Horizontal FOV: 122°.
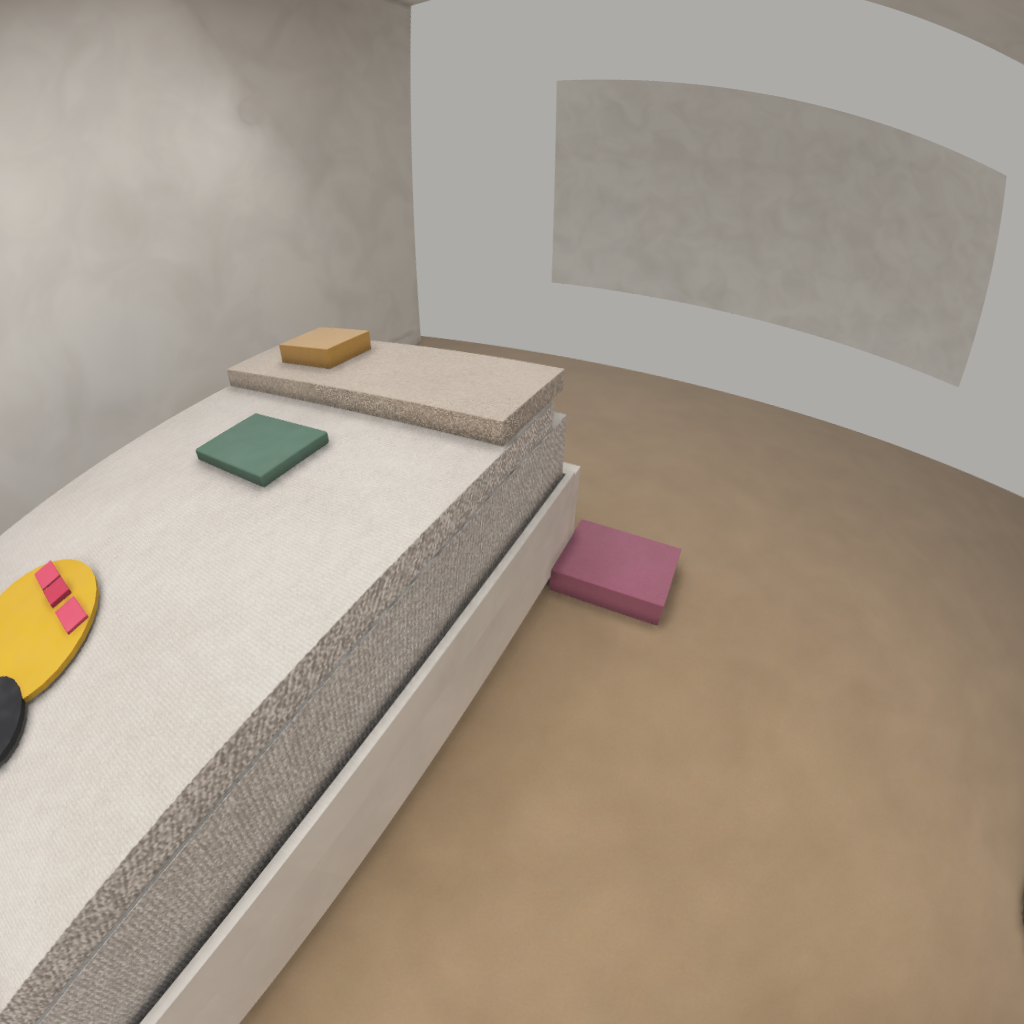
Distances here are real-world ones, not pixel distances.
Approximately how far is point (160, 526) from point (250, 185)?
204.8 centimetres

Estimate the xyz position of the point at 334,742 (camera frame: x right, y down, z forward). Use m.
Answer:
(-0.281, 0.365, 0.665)

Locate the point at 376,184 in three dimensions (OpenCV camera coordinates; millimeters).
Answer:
(-879, -2123, 2525)

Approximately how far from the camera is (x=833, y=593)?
4.752 feet

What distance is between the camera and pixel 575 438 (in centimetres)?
228.6

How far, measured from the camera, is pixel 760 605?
1.42 m

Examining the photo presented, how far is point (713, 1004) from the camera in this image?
0.53 meters

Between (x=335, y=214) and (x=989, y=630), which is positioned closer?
(x=989, y=630)

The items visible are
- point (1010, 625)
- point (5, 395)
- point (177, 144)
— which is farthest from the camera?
point (177, 144)

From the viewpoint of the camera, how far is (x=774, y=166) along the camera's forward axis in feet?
12.03

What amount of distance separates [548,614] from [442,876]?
0.81 metres

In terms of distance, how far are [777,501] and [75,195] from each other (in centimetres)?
325.5

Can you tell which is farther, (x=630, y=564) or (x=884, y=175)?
(x=884, y=175)

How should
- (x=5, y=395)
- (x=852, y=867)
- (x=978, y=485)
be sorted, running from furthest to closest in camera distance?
(x=978, y=485) > (x=5, y=395) > (x=852, y=867)

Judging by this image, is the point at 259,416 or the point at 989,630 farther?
the point at 989,630

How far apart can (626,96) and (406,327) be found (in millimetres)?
3940

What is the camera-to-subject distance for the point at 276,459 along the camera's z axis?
90.2cm

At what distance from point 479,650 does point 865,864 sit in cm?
113.3

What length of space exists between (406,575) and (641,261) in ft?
18.13

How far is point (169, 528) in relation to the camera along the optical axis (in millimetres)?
766

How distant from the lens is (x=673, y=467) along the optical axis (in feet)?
6.86

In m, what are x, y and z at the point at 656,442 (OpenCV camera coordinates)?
(0.711, -0.342, 2.274)

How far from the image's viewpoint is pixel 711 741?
1.06m
